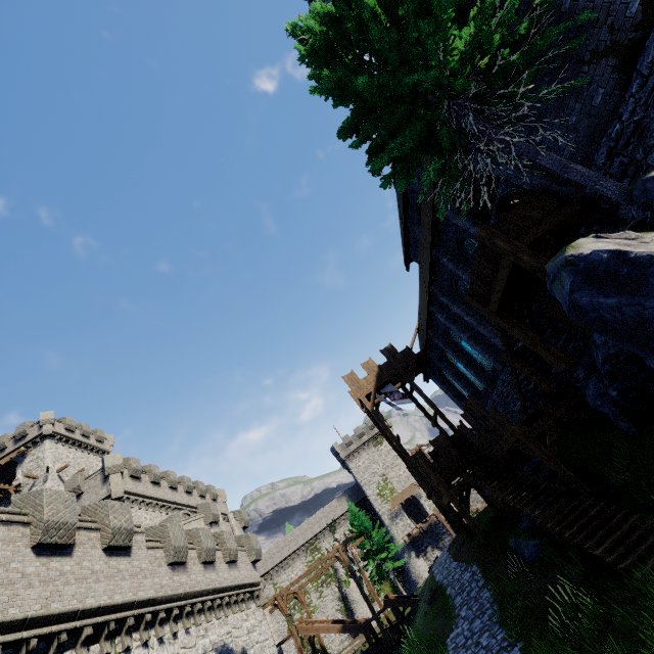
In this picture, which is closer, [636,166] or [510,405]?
[636,166]

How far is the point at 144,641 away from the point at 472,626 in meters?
12.5

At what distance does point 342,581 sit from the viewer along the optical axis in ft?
159

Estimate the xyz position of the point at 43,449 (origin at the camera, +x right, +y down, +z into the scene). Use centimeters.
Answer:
(-3333, 1435, 3844)

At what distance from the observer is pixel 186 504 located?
117ft

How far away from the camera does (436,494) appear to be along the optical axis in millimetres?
19625

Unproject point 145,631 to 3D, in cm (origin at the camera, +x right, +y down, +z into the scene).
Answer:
(-716, 1200, 1291)

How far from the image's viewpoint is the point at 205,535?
758 inches

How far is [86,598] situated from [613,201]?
20503 mm

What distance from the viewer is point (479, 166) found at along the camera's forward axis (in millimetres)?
8836

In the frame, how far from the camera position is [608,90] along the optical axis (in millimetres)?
8172

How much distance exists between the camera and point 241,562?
22.4 m

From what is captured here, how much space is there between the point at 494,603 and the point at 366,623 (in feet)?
63.9

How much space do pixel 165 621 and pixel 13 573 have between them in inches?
299

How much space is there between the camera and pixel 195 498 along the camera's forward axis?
38469 millimetres

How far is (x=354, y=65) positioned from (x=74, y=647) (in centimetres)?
1990

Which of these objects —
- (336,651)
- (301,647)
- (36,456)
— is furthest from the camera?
(336,651)

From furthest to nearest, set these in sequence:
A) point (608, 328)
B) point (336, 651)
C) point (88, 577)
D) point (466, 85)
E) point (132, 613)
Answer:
point (336, 651)
point (132, 613)
point (88, 577)
point (466, 85)
point (608, 328)

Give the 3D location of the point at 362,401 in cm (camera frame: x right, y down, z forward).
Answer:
(278, 584, 2577)

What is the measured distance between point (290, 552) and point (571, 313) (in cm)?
5974

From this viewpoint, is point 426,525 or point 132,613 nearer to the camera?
point 132,613

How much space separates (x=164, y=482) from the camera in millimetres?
34344
